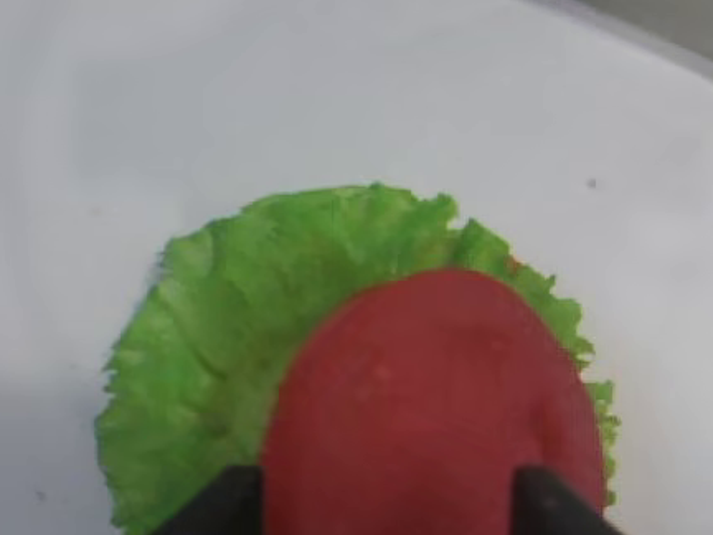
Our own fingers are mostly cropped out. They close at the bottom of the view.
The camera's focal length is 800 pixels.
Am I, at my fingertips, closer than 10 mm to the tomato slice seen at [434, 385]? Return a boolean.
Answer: False
